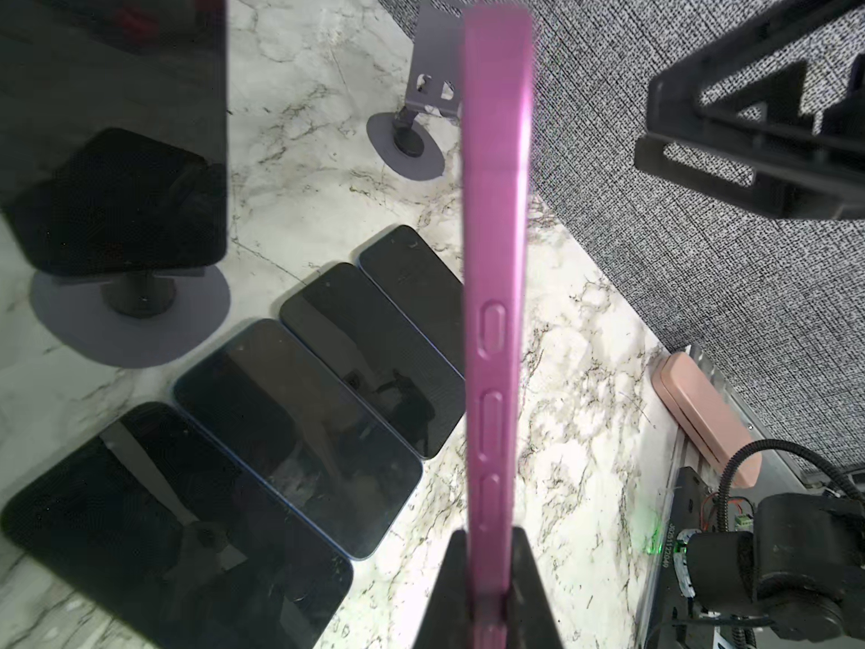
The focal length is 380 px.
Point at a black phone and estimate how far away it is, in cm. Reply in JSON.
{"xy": [268, 399], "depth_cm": 22.8}
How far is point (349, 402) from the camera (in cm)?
25.4
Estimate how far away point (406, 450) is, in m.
0.263
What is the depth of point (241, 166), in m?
0.287
